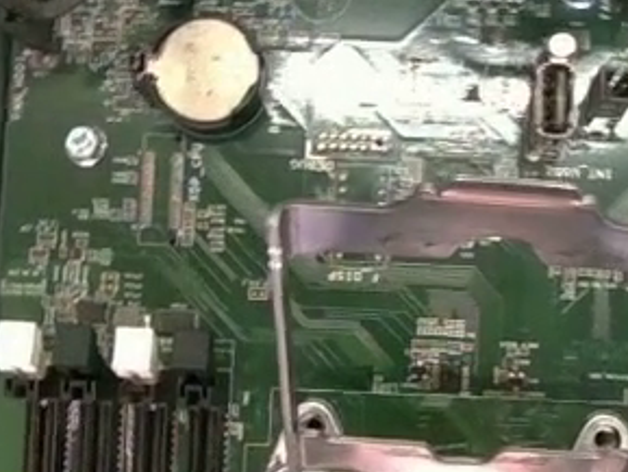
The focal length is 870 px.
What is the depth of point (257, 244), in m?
0.17
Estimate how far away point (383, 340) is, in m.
0.17
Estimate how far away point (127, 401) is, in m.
0.16
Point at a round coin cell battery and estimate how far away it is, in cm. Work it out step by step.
Pixel: (201, 75)
Edges: (166, 30), (247, 125)
Span in pixels = √((247 − 166)² + (125 − 30)²) = 125 px
True span ≈ 2.3 cm
Distance from the camera = focal length × true span / span in pixels = 870 × 2.3 / 125 = 16.0 cm
